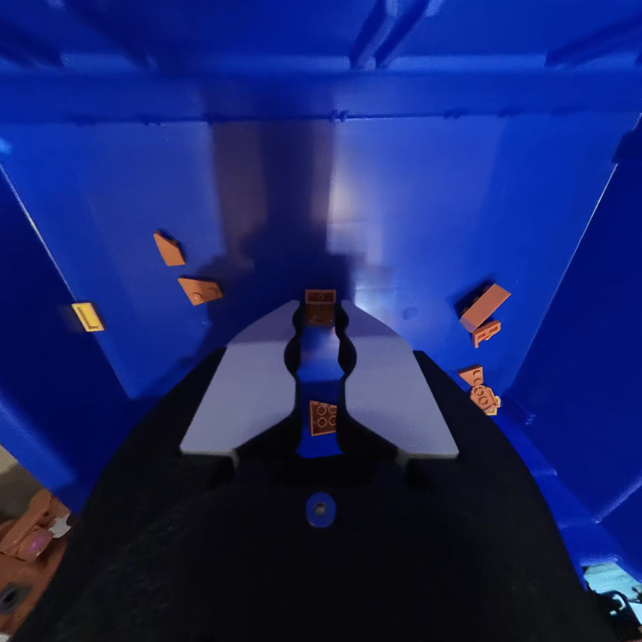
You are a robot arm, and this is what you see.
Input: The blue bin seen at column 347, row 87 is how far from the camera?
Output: About 0.092 m.
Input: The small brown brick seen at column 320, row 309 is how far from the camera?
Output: About 0.141 m.
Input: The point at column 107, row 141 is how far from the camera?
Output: About 0.103 m.
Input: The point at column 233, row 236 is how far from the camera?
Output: About 0.125 m.
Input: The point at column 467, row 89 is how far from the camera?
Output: About 0.097 m.
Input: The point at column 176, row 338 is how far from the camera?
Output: About 0.150 m.
